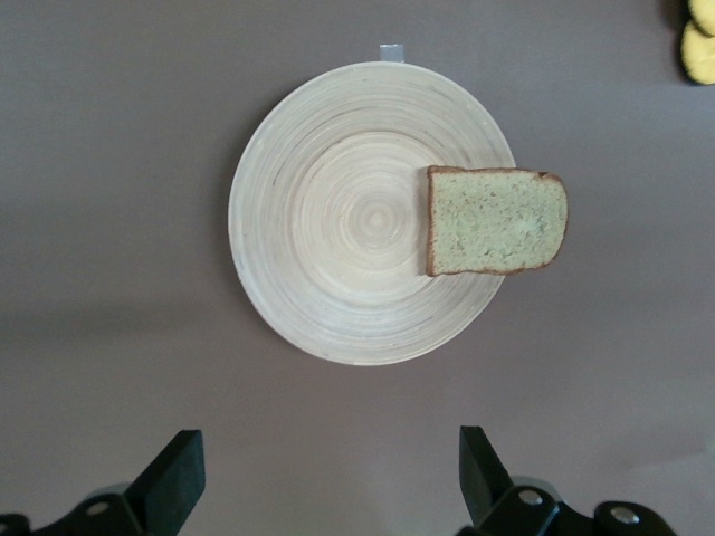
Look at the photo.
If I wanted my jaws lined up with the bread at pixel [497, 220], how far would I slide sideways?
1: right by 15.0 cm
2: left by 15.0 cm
1
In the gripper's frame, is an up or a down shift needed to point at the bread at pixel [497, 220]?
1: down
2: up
2
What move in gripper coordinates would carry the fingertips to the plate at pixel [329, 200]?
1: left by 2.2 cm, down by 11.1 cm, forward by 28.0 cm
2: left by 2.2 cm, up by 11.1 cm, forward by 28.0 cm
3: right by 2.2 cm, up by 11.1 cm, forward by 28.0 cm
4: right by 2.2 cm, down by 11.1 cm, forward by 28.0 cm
2
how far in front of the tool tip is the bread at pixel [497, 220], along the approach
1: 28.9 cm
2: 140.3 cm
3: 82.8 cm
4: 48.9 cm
1
